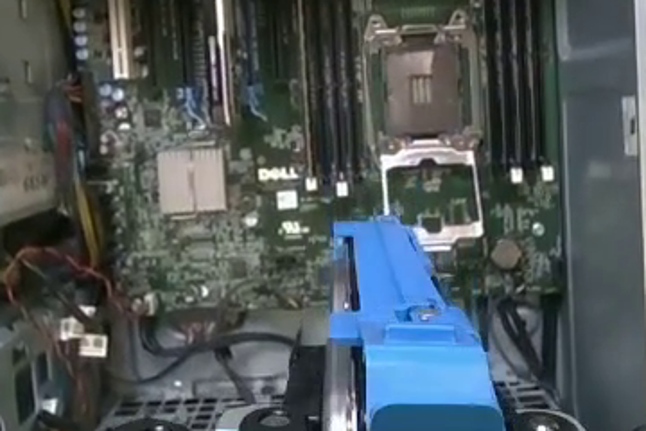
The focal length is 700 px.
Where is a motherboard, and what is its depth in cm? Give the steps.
Pixel: (313, 51)
Edge pixels: (87, 93), (555, 62)
Apparent size = sqrt((555 - 87)^2 + (93 - 62)^2) = 469 px
Real size ≈ 31.4 cm
Depth = focal length * real size / apparent size = 700 * 31.4 / 469 = 46.9 cm
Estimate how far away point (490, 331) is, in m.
0.503
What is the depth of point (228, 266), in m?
0.483
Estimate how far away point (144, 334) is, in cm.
49.1
